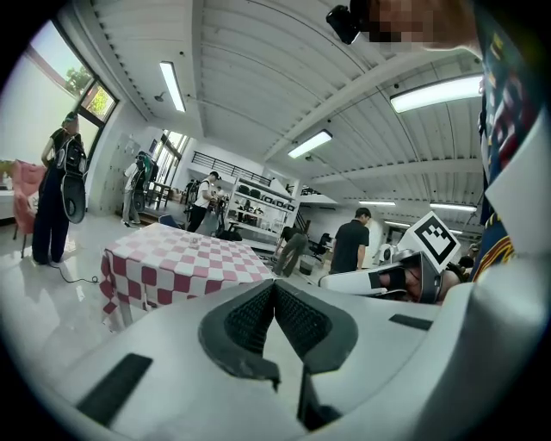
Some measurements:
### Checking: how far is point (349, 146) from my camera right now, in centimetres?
223.4 centimetres

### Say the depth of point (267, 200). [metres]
3.759 metres

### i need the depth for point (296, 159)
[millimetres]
3626 millimetres

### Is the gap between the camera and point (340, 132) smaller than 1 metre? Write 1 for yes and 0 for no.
0

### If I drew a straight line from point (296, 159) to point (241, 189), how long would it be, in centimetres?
182.6 centimetres

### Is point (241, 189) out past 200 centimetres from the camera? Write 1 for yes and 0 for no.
1

